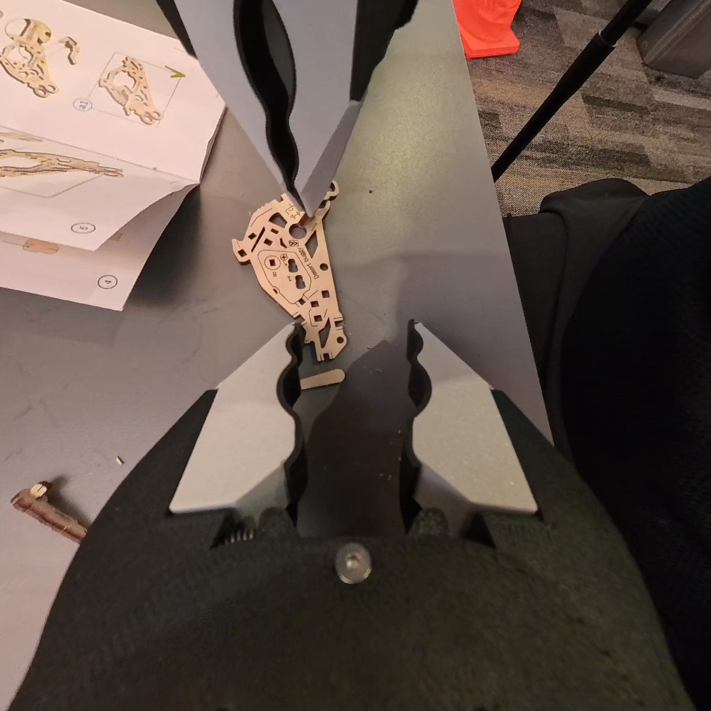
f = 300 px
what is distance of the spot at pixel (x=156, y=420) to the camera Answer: about 13.2 centimetres
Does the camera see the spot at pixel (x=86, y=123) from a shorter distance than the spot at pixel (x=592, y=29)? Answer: yes
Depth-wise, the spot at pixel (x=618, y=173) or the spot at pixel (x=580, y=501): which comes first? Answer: the spot at pixel (x=580, y=501)
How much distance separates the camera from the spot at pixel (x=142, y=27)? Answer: about 17.2 centimetres
